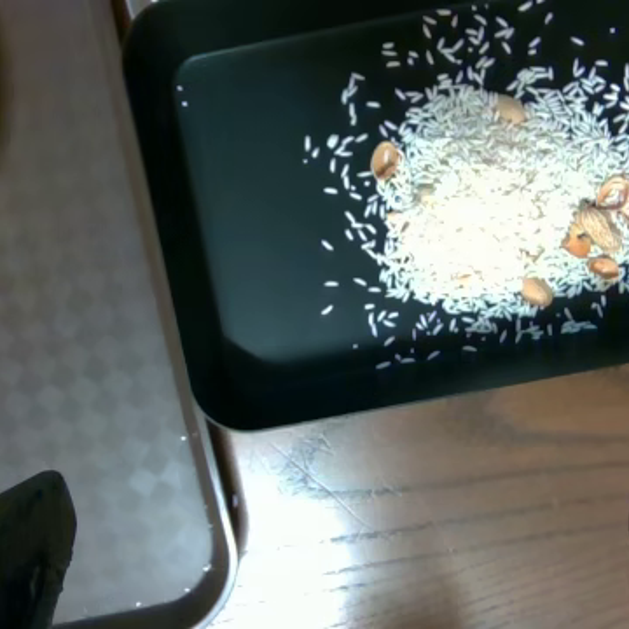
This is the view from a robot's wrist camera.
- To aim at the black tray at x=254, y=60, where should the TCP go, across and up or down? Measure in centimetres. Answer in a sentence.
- The gripper is lined up with the black tray once it moves 4.3 cm left and 6.8 cm up.
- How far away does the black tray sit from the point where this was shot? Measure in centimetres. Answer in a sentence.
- The camera sees the black tray at a depth of 27.1 cm.
